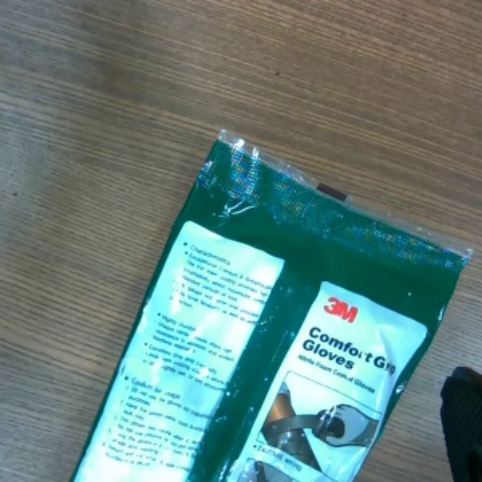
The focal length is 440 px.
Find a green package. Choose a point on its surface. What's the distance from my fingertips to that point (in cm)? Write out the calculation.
Where the fingertips would meet: pixel (212, 396), depth: about 9.5 cm
Green package: pixel (300, 289), depth: about 20.8 cm
Ahead = object depth - fingertip depth = 20.8 - 9.5 = 11.3 cm
Right of the fingertips: about 4.1 cm
Down from the fingertips: about -1.1 cm
Distance = sqrt(ahead^2 + right^2 + down^2) = sqrt(11.3^2 + 4.1^2 + (-1.1)^2) = 12.1 cm
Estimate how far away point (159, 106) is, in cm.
21.5
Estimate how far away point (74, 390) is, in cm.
21.5
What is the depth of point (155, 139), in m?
0.21
